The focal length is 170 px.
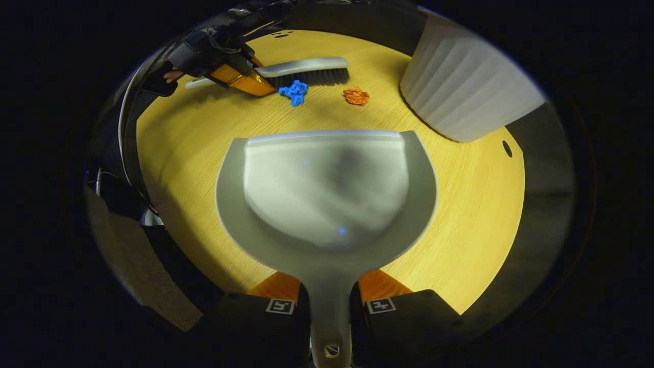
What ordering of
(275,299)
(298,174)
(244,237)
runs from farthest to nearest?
(298,174)
(244,237)
(275,299)

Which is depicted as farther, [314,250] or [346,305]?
[314,250]

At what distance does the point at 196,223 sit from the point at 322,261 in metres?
0.196

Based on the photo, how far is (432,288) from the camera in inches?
6.10

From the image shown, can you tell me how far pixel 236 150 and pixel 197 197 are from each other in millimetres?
114

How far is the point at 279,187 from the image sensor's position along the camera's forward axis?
0.542 feet

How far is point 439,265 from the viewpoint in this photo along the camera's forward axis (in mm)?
163

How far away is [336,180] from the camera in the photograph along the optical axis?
16.5 cm

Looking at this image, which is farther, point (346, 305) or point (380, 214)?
point (380, 214)

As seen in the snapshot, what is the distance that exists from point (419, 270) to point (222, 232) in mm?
266

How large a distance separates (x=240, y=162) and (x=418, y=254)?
250 mm

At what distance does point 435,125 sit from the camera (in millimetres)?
193

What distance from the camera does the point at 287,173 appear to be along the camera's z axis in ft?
0.550

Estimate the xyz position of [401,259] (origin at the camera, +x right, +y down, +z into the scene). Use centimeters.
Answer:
(9.1, 10.1, 16.9)

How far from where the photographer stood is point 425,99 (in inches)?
6.54

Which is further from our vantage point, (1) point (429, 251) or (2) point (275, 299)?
(1) point (429, 251)

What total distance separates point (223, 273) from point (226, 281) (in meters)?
0.015

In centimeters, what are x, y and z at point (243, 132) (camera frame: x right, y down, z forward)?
(-12.5, -9.4, 20.6)

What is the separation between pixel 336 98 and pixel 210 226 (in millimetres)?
282

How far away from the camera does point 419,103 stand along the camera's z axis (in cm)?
18.5

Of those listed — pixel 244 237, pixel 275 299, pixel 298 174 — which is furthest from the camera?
pixel 298 174

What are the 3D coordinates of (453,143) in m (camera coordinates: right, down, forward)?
(0.208, -0.083, 0.201)

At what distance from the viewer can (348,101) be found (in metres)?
0.214
